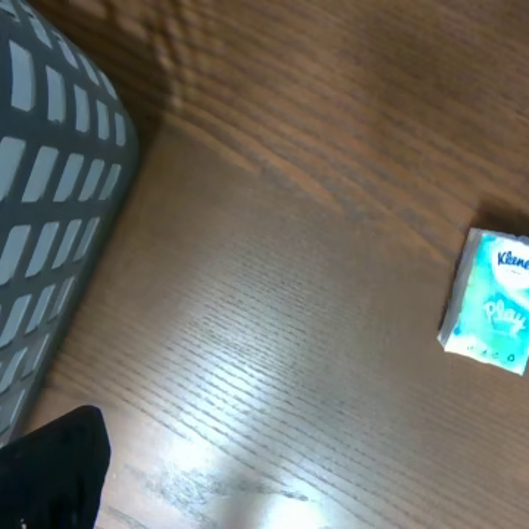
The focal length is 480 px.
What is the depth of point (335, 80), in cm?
29.8
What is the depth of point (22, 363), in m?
0.256
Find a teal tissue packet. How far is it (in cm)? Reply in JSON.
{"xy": [509, 266], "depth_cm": 27.4}
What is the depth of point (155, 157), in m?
0.307
